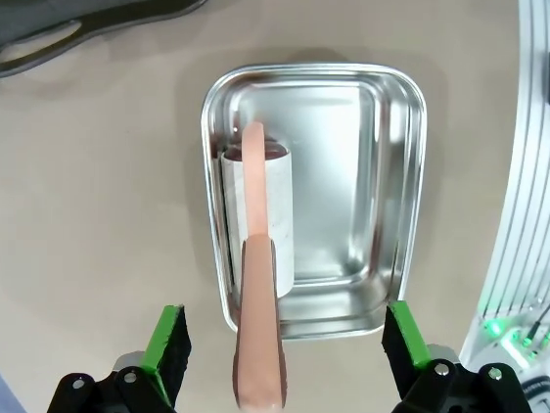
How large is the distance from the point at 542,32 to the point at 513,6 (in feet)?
0.775

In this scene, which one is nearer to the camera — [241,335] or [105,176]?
[241,335]

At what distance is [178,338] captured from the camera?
0.124 meters

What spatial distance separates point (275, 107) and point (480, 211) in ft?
0.642

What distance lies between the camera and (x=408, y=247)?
21.9cm

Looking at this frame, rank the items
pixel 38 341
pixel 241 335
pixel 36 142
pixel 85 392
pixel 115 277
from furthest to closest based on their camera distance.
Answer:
1. pixel 38 341
2. pixel 115 277
3. pixel 36 142
4. pixel 241 335
5. pixel 85 392

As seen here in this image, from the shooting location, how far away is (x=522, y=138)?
402mm

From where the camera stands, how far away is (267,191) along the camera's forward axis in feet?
0.693

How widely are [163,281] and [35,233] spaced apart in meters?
0.127

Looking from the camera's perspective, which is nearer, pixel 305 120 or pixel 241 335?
pixel 241 335

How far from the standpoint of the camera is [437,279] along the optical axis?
298 millimetres

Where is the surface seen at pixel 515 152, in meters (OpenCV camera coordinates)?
(0.331, -0.077, 0.409)

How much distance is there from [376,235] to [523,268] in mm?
405

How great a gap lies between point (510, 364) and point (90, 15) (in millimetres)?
723

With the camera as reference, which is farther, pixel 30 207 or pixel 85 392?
pixel 30 207

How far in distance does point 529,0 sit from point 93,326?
2.144ft

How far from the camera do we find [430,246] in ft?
0.934

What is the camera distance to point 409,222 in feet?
0.703

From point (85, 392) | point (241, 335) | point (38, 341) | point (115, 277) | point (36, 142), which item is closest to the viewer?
point (85, 392)

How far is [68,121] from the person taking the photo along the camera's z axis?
232mm

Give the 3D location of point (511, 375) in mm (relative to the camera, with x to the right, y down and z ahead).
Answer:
(70, 50, 80)

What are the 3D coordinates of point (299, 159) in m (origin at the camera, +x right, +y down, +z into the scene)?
(0.018, -0.034, 0.251)

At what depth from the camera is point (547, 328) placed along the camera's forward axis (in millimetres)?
479
